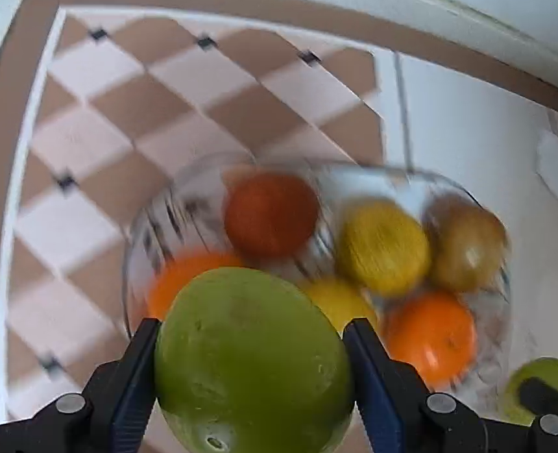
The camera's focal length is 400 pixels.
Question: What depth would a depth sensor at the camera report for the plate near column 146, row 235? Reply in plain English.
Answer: I'd estimate 8.7 inches.

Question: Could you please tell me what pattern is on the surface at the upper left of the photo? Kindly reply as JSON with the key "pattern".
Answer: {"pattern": "checked"}

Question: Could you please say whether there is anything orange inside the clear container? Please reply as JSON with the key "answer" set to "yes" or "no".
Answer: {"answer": "yes"}

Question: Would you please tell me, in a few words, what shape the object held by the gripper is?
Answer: Roughly round

